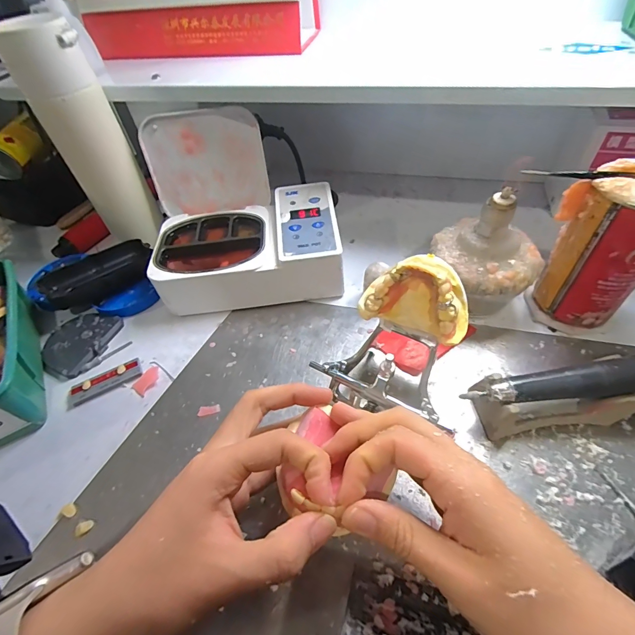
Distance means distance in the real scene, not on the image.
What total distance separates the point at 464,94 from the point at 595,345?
24.1cm

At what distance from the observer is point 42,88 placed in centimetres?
31.6

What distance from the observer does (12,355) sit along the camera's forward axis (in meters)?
0.274

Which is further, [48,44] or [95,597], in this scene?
[48,44]

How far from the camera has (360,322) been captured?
1.162 feet

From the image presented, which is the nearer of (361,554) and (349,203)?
(361,554)

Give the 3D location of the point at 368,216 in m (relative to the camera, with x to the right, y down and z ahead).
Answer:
(0.067, -0.132, 0.471)

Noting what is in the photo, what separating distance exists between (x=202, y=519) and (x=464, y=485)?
0.411ft

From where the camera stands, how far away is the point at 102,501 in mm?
261

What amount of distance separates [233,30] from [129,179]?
0.195 m

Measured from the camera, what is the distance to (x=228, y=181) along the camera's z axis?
0.416m

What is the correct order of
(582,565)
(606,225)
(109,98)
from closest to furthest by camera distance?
(582,565), (606,225), (109,98)

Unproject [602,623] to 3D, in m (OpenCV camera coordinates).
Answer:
(0.111, 0.119, 0.141)

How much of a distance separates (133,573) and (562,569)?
0.186m

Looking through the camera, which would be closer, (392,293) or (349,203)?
(392,293)

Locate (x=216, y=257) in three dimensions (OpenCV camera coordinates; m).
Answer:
(-0.106, -0.063, 0.380)

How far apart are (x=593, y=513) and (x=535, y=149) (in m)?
0.410

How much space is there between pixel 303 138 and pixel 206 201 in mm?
179

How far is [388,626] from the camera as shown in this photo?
0.190m

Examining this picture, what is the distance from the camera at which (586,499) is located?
0.783 ft

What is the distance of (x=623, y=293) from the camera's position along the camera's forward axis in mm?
290

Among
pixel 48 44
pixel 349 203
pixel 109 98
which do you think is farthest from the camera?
pixel 349 203

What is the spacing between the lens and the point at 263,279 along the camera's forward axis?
1.155 ft
